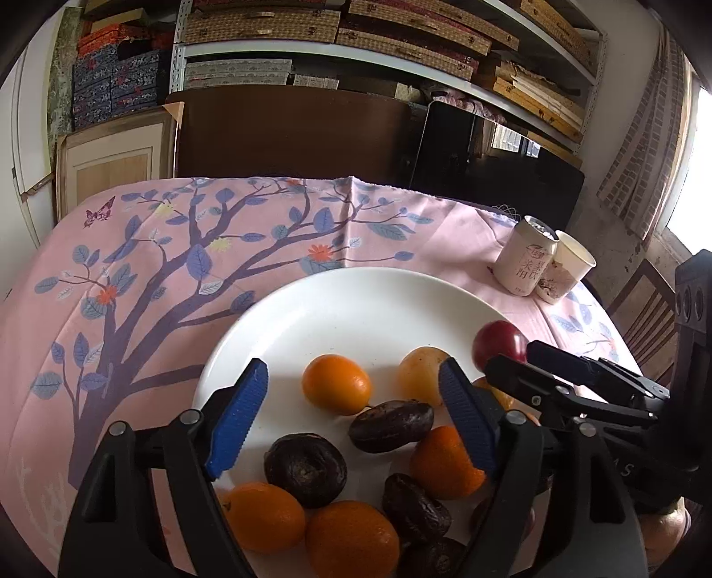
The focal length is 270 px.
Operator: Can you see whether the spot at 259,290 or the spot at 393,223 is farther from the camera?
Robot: spot at 393,223
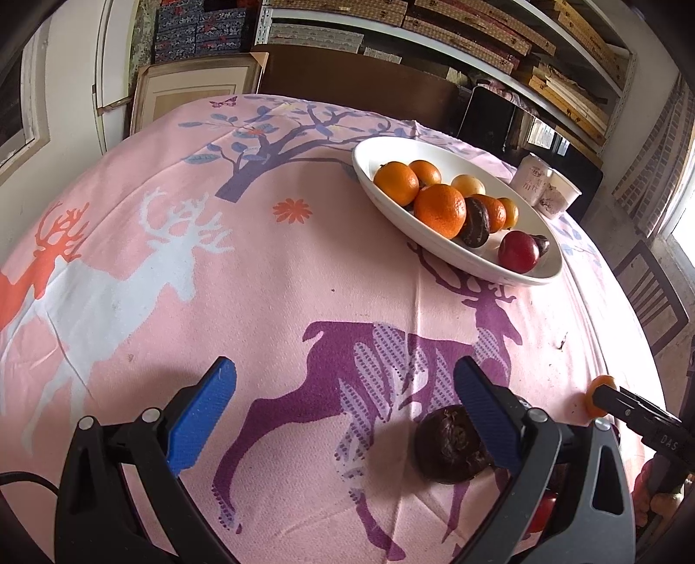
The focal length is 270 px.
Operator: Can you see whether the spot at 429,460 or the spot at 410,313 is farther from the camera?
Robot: spot at 410,313
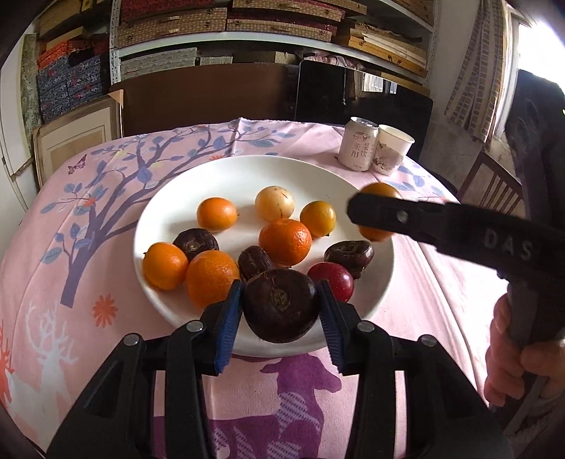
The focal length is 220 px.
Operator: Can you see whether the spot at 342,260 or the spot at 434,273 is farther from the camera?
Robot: spot at 434,273
